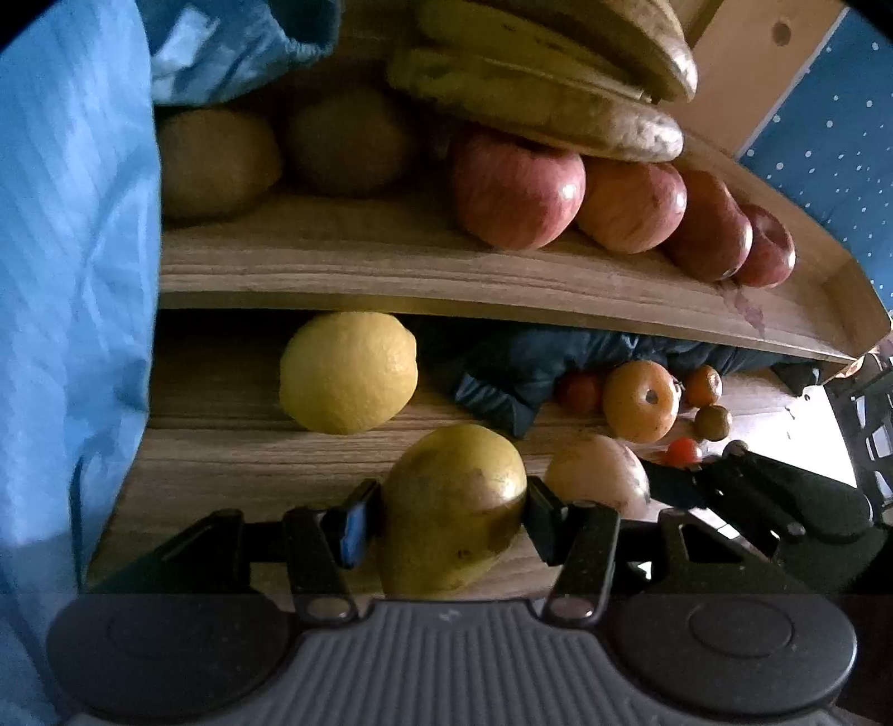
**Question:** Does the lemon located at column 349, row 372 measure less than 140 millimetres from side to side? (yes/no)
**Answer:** Yes.

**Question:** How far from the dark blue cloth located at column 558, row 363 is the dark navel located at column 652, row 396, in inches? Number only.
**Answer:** 2.3

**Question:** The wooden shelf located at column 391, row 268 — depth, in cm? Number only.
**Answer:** 15.8

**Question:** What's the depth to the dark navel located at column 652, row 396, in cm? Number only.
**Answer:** 20.9

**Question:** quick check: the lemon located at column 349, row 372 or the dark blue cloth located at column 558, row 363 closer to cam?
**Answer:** lemon

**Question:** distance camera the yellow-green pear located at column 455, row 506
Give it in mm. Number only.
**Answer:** 118

